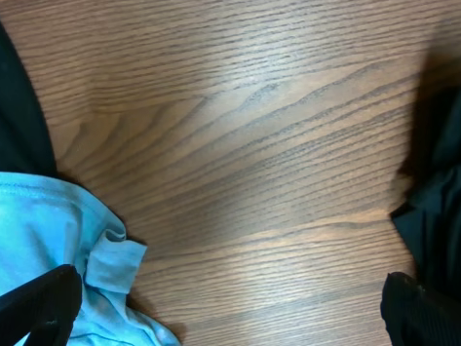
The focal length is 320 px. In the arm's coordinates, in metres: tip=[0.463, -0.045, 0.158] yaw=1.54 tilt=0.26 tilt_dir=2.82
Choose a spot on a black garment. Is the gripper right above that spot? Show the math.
Black garment: pixel (17, 147)
Where the gripper would land: (217, 171)
Gap right in the picture ≈ -0.143 m
Gap up in the picture ≈ 0.021 m
Picture right, in the arm's axes = (cos(yaw), sin(yaw)) = (cos(1.54), sin(1.54)) = (0.031, 1.000)
Picture up, in the arm's axes = (-sin(yaw), cos(yaw)) = (-1.000, 0.031)
Move = gap right × picture right + gap up × picture up = -0.143 × (0.031, 1.000) + 0.021 × (-1.000, 0.031) = (-0.025, -0.142) m
New position = tip + move = (0.463, -0.045) + (-0.025, -0.142) = (0.438, -0.187) m
Length of the move = √((-0.025)² + (-0.142)²) = 0.144 m
Lined up (within 0.02 m)? 0.144 ≥ 0.02, so no
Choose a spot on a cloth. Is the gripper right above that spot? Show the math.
Cloth: pixel (13, 223)
Where the gripper would land: (217, 171)
Gap right in the picture ≈ -0.144 m
Gap up in the picture ≈ -0.031 m
Picture right, in the arm's axes = (cos(yaw), sin(yaw)) = (cos(1.54), sin(1.54)) = (0.031, 1.000)
Picture up, in the arm's axes = (-sin(yaw), cos(yaw)) = (-1.000, 0.031)
Move = gap right × picture right + gap up × picture up = -0.144 × (0.031, 1.000) + (-0.031) × (-1.000, 0.031) = (0.027, -0.145) m
New position = tip + move = (0.463, -0.045) + (0.027, -0.145) = (0.490, -0.190) m
Length of the move = √(0.027² + (-0.145)²) = 0.147 m
Lined up (within 0.02 m)? 0.147 ≥ 0.02, so no
